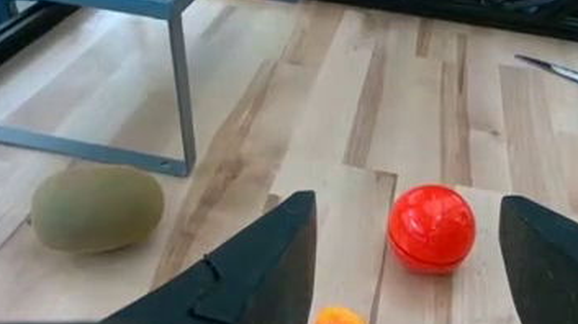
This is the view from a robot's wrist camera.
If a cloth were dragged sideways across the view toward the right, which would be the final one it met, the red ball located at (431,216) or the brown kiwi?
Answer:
The red ball.
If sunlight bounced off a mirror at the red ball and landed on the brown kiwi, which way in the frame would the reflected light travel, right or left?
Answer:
Left.
